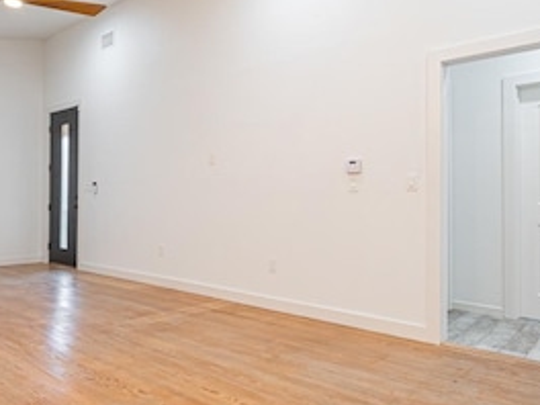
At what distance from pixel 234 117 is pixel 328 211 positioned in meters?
1.45

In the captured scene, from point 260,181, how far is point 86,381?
2.57 meters

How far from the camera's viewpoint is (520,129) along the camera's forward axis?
476 cm

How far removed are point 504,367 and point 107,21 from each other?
587 centimetres

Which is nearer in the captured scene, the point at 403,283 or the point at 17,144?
the point at 403,283

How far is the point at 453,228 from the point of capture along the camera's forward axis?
511 centimetres

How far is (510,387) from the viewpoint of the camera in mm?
3002

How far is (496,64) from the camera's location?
482 centimetres

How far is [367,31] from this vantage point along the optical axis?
13.4 feet

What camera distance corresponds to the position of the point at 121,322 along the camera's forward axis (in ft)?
13.6

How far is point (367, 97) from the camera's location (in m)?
4.11

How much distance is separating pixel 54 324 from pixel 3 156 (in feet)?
14.5

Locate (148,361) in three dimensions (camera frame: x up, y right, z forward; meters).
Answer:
(-1.01, -0.80, 3.19)

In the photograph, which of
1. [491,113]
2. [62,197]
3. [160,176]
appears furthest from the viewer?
[62,197]

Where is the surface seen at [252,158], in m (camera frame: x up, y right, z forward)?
(0.43, -0.21, 4.92)

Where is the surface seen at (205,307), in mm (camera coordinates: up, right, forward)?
(-989, -644, 4783)

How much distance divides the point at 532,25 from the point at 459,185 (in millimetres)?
1922

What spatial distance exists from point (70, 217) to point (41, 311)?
3.13 meters

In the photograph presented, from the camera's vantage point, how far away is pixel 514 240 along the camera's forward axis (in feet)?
15.6

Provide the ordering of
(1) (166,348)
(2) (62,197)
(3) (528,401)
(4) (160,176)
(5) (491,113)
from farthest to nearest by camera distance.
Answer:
(2) (62,197) > (4) (160,176) > (5) (491,113) > (1) (166,348) > (3) (528,401)

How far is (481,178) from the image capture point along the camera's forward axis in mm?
4953

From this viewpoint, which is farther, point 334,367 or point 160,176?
point 160,176

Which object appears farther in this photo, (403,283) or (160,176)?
(160,176)
